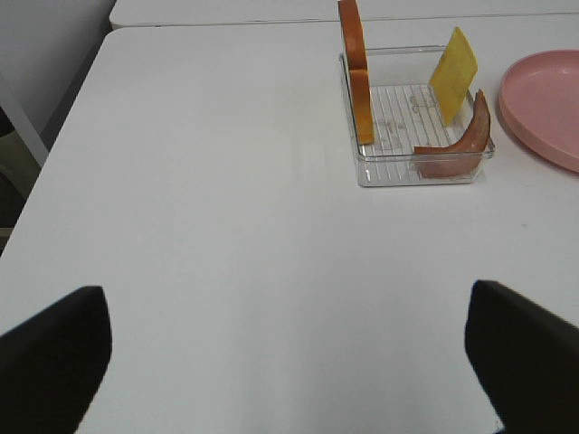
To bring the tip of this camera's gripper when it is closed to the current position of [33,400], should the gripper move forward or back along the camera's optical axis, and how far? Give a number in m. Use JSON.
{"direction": "back", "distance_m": 0.034}

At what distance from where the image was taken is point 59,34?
0.649m

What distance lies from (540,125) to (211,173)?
38.2 centimetres

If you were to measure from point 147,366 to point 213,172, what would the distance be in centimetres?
21.4

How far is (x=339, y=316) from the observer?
0.379 meters

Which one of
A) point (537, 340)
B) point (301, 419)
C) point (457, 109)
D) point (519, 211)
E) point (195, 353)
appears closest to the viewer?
point (537, 340)

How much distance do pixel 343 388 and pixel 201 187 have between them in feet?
0.813

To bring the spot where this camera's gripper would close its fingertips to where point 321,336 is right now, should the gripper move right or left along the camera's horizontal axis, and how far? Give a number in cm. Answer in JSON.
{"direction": "right", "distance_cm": 2.8}

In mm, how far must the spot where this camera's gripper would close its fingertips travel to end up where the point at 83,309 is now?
50

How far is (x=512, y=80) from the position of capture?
56.0 centimetres

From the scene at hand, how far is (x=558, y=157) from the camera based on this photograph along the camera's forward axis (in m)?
0.471

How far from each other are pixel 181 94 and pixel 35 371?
533mm

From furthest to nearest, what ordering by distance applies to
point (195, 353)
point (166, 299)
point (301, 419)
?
1. point (166, 299)
2. point (195, 353)
3. point (301, 419)

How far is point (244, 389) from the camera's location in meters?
0.343

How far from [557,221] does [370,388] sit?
0.830 ft

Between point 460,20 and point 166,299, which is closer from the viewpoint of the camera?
point 166,299

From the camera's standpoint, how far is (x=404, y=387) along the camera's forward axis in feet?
1.118

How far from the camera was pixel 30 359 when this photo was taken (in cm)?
8.6

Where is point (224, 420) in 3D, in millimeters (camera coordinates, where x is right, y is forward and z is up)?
(-46, 328, -163)

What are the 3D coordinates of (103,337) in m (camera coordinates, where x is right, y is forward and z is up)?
(-0.048, 0.116, -0.036)

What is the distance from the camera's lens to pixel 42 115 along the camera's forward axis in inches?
24.62

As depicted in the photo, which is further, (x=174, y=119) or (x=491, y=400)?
(x=174, y=119)

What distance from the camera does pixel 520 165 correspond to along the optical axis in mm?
488

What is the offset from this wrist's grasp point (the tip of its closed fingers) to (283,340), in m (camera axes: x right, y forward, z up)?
(-0.003, 0.246, -0.086)

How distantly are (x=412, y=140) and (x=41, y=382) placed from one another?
480mm

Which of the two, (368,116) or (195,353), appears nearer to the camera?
(195,353)

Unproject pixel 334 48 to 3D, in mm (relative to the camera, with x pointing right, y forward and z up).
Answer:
(67, 646, 215)
